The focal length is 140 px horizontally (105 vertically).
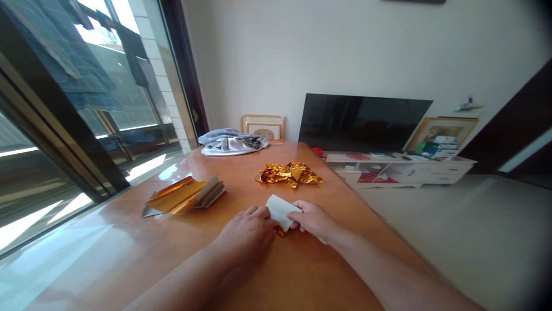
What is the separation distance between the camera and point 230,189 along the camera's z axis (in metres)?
0.494

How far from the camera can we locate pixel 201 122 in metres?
1.309

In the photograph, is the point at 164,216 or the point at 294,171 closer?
the point at 164,216

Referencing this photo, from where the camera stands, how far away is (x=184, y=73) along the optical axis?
104.5 cm

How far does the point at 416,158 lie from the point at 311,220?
2082 millimetres

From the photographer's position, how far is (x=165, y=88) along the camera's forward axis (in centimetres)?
113.5

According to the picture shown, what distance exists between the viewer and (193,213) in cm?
38.7

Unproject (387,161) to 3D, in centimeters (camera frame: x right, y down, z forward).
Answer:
(118.9, 2.6, 148.8)

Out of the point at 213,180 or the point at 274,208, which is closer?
the point at 274,208

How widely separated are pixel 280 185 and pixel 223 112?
146.2 cm

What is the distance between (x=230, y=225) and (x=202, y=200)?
0.152m

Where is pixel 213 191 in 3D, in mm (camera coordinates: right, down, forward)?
(-192, 127, 412)

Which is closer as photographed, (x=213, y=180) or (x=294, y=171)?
(x=213, y=180)

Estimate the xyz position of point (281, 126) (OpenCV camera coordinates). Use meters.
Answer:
(0.049, -0.503, 1.578)

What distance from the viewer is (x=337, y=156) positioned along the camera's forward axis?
1580 mm

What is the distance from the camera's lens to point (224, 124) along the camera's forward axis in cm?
162.2

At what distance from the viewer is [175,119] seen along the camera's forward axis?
133.4cm

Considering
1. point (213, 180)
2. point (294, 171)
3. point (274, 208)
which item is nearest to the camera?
point (274, 208)

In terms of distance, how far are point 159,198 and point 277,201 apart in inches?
12.79

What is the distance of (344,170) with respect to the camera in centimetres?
159.9

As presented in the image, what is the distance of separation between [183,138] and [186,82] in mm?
675

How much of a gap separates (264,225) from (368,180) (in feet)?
6.074

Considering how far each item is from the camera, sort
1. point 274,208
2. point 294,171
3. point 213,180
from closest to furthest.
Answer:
point 274,208 < point 213,180 < point 294,171
